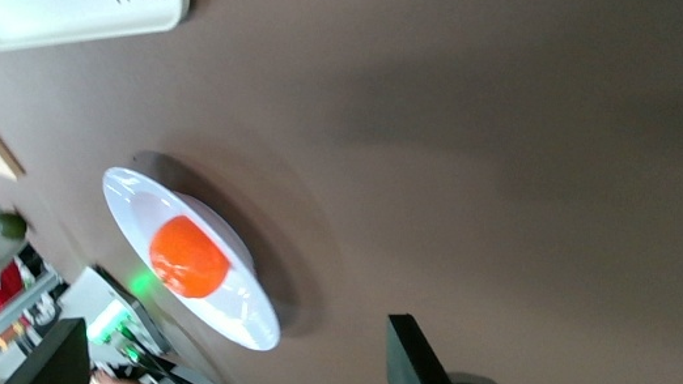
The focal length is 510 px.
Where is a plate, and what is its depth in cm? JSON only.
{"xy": [236, 310], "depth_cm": 48.1}
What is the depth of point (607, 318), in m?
0.223
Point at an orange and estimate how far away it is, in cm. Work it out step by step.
Location: (189, 261)
Endpoints: (157, 231), (215, 289)
Apparent span = √((215 - 157)² + (289 - 231)²) = 82 px
True span ≈ 7.0 cm
Depth = focal length × true span / apparent span = 510 × 7.0 / 82 = 43.5 cm
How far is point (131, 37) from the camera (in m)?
0.353
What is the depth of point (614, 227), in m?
0.195
